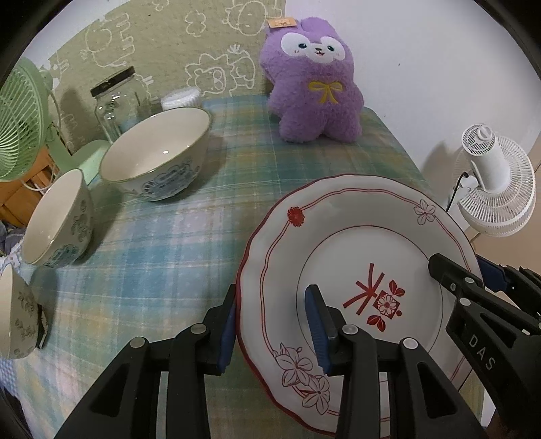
From the lens, the spot at 325,124 is about 23.5 cm away.
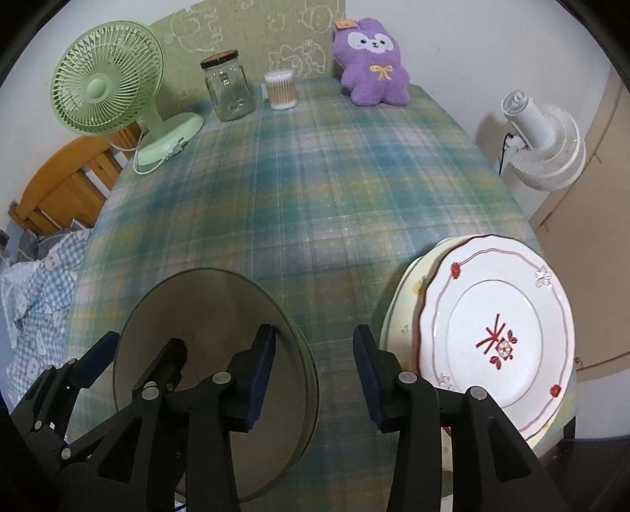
From the lens, the spot at 206,118 is about 42.1 cm away.
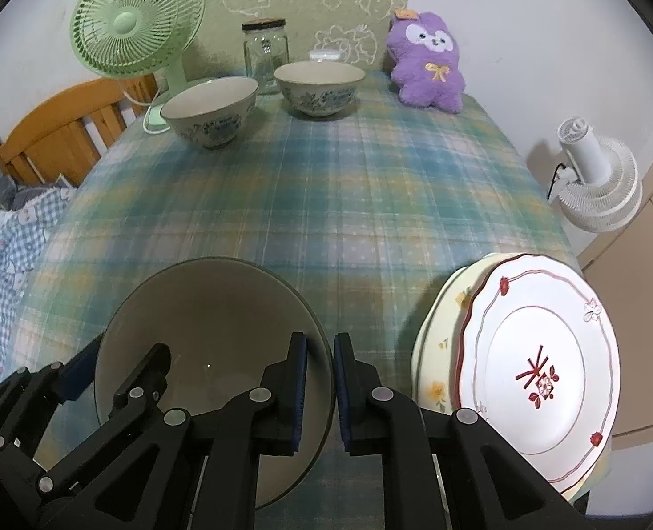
From the lens, the spot at 418,244 is about 23.5 cm away.
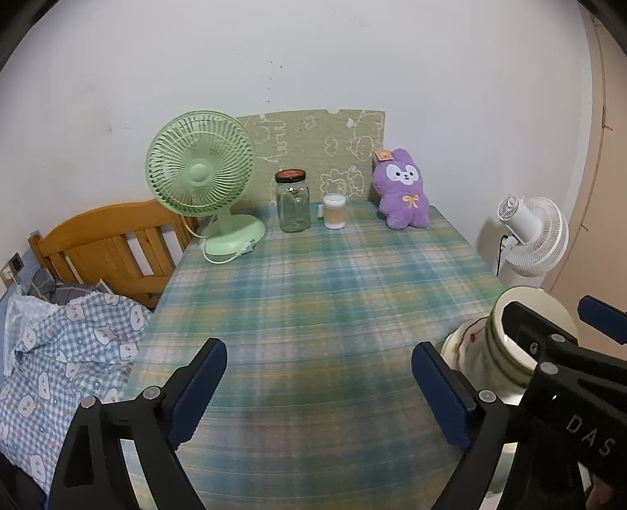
From the lens, the spot at 147,338 is about 35.7 cm away.
